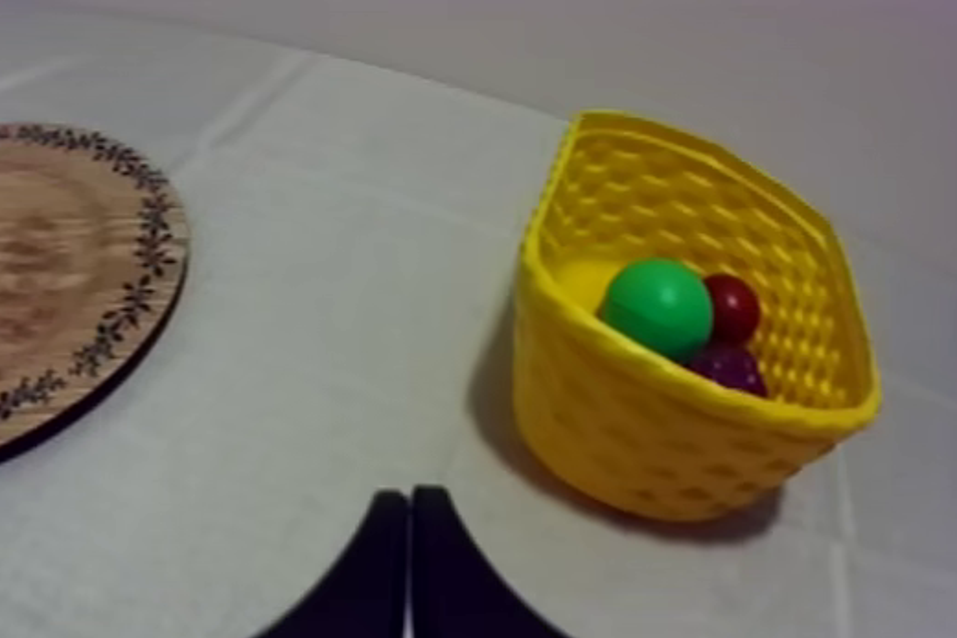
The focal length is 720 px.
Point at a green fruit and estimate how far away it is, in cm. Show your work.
Location: (656, 306)
Edges: (615, 278), (709, 330)
Apparent span = √((709 − 615)² + (330 − 278)²) = 107 px
Actual span ≈ 5.9 cm
Distance = focal length × actual span ÷ apparent span = 720 × 5.9 ÷ 107 = 39.7 cm
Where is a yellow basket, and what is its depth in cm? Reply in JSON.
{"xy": [665, 442], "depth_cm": 27.5}
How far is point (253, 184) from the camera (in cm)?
45.2
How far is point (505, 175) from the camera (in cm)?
52.1
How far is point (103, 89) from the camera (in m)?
0.51
